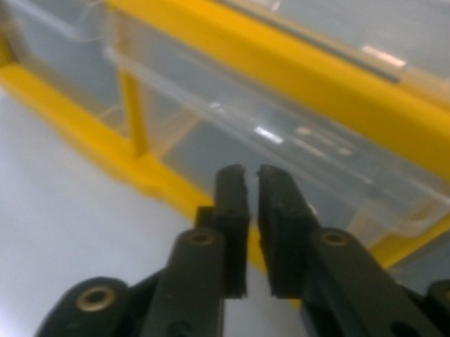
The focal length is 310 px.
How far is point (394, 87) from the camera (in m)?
0.067
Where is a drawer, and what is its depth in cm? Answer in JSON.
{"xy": [241, 111], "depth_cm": 8.9}
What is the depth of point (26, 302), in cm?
14.1
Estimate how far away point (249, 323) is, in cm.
14.6
